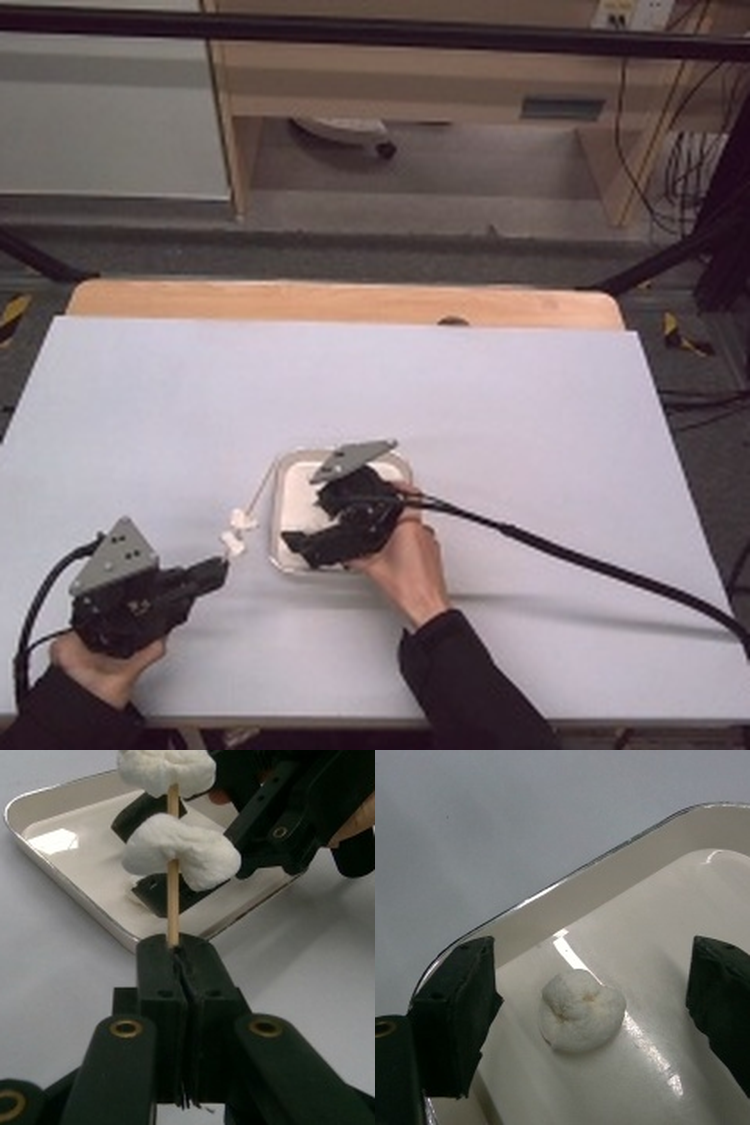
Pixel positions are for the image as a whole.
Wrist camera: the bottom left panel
<question>which one is more distant the spot at x=109, y=811 or the spot at x=334, y=842
Reply in plain English.</question>
<answer>Of the two, the spot at x=109, y=811 and the spot at x=334, y=842, the farther is the spot at x=109, y=811.</answer>
<question>What's the camera depth reading for the spot at x=17, y=938? Reply in plain English.</question>
<answer>From the viewpoint of this photo, the spot at x=17, y=938 is 17.9 cm away.</answer>
<question>Can you see whether the spot at x=13, y=790 or the spot at x=290, y=974 is farther from the camera? Reply in plain English.</question>
<answer>In terms of distance to the camera, between the spot at x=13, y=790 and the spot at x=290, y=974 the larger belongs to the spot at x=13, y=790.</answer>
